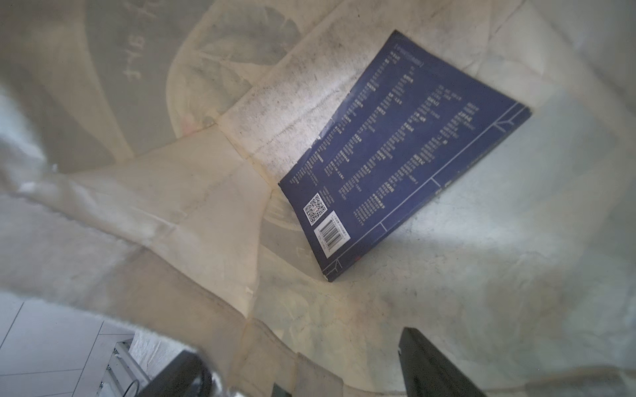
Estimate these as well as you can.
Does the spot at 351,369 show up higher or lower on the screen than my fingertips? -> In the image, the spot at 351,369 appears lower than the fingertips.
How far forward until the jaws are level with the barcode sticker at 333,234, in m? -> Still 0.103 meters.
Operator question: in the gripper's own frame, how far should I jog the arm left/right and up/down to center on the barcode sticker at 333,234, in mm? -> You'd move 19 millimeters right and 21 millimeters down.
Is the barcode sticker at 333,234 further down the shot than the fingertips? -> No.
